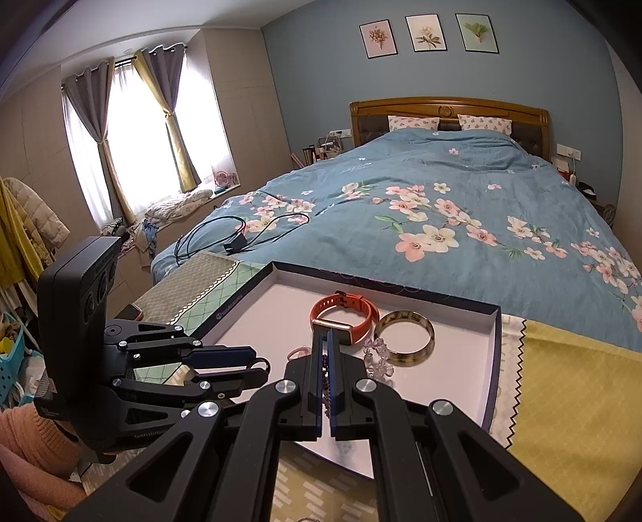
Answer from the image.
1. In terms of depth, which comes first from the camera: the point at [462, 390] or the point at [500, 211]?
The point at [462, 390].
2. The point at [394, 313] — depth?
256 millimetres.
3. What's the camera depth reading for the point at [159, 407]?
103 millimetres.
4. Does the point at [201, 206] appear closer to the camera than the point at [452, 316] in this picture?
No.
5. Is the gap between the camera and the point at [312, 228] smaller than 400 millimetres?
No.
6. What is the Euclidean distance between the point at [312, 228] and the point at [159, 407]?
534 millimetres.
